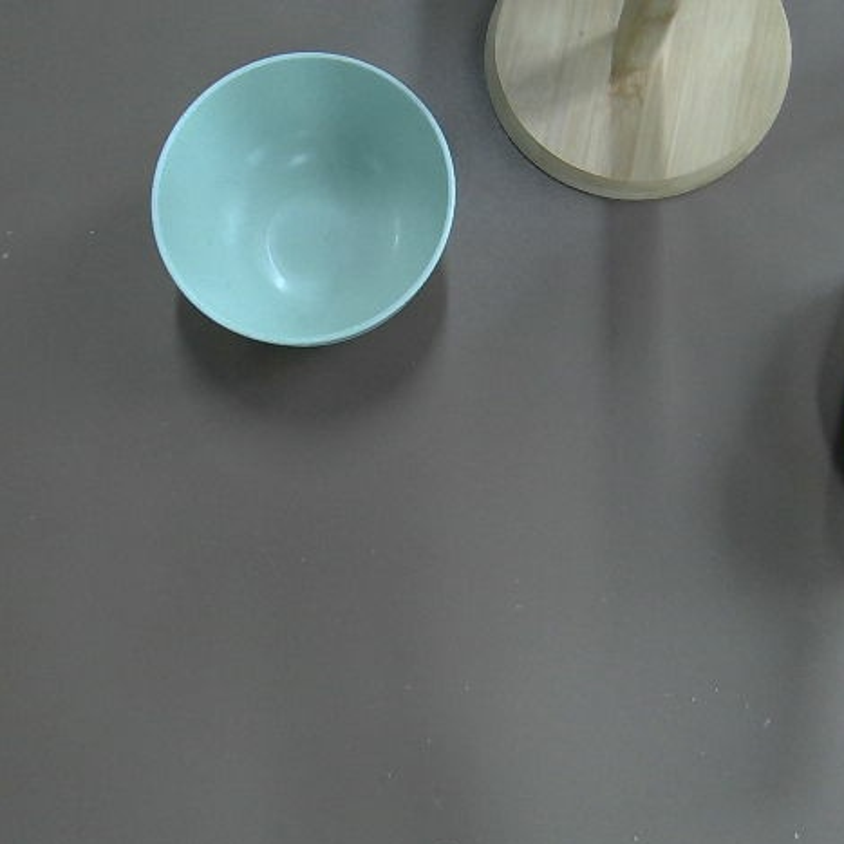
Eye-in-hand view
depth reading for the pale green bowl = 41 cm
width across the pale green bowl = 13 cm
